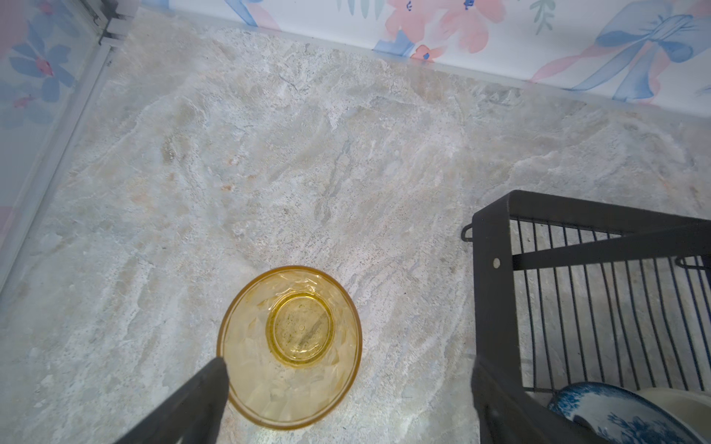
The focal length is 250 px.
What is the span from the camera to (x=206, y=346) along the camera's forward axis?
219 millimetres

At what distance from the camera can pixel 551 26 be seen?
0.30 metres

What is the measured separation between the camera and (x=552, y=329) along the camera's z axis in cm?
25.8

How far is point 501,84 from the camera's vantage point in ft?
1.12

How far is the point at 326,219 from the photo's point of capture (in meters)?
0.26

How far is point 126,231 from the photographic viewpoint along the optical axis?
0.770 ft

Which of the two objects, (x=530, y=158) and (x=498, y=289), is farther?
(x=530, y=158)

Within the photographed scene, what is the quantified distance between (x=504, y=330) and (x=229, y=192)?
10.76 inches

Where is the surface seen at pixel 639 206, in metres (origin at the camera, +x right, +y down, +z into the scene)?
(0.365, -0.026, 0.313)

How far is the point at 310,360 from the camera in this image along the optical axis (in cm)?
22.5

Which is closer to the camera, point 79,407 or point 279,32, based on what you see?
point 79,407

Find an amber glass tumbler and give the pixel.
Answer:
[288, 346]

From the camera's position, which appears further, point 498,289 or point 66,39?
point 66,39

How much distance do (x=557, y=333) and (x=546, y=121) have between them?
0.25 metres

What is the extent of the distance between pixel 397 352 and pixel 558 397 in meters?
0.14

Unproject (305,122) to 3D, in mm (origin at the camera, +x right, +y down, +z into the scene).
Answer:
(-51, -113, 286)

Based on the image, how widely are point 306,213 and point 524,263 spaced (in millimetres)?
195

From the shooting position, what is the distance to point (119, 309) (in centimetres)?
21.8
